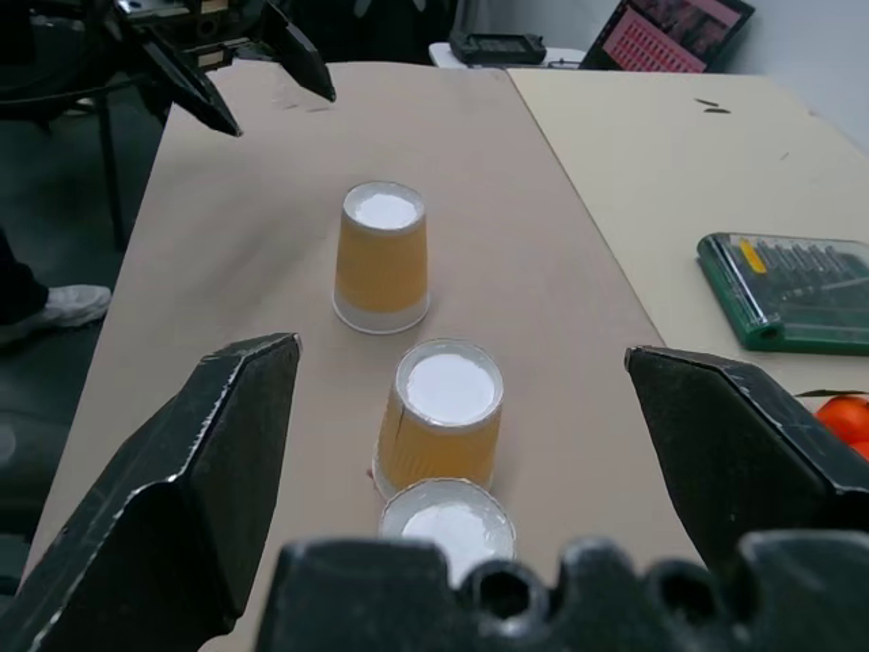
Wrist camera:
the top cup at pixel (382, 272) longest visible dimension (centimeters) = 10.4
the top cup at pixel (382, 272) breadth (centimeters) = 6.0
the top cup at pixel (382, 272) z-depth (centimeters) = 34.3
